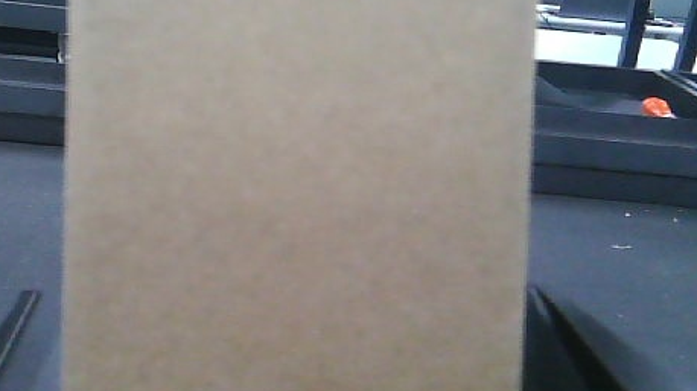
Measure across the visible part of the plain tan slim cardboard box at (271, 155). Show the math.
Actual size ≈ 5.4 cm
Edge pixels: (66, 152), (531, 160)
Size in the image = √((531 - 66)² + (160 - 152)²) = 465 px
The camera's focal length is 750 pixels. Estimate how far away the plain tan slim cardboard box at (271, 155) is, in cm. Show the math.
Depth = focal length · actual size / size in the image = 750 · 5.4 / 465 = 8.7 cm
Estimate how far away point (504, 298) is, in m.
0.088
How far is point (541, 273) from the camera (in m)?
0.756
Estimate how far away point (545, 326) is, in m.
0.101
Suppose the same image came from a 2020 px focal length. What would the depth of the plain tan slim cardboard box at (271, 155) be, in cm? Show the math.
Depth = focal length · actual size / size in the image = 2020 · 5.4 / 465 = 23.5 cm
